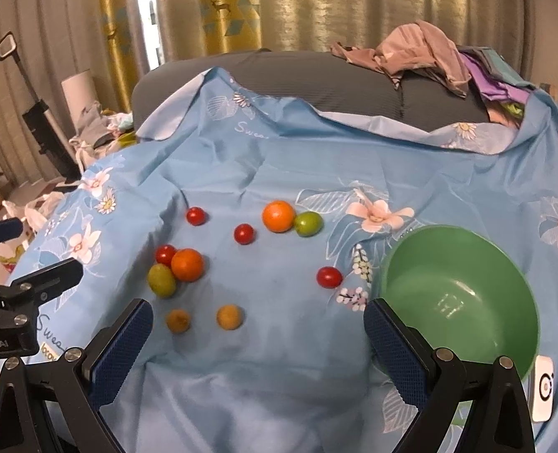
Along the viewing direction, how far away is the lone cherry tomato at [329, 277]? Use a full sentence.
In this image, the depth of the lone cherry tomato at [329, 277] is roughly 29 cm.
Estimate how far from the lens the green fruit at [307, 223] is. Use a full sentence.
The depth at the green fruit at [307, 223] is 35 cm.
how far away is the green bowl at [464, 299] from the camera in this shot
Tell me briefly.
The green bowl at [464, 299] sits 25 cm from the camera.
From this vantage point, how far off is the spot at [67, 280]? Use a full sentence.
As far as I can tell, the spot at [67, 280] is 11 cm from the camera.
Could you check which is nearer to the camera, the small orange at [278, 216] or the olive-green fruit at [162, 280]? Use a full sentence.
When the small orange at [278, 216] and the olive-green fruit at [162, 280] are compared by distance to the camera, the closer is the olive-green fruit.
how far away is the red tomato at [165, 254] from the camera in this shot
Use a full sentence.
From where the picture was taken, the red tomato at [165, 254] is about 31 cm away.
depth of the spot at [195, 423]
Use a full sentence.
In this image, the depth of the spot at [195, 423] is roughly 16 cm.
